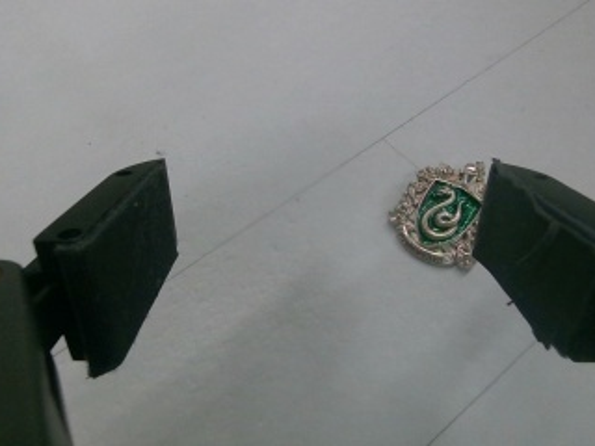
Question: Tell me if point (129, 39) is nearer to the camera than 9 cm.
Answer: No

Question: Would you say point (573, 274) lies more than 20 cm from where the camera is?
Answer: No

Question: Which is at less depth: point (211, 426) or point (261, 225)?
Answer: Point (211, 426)

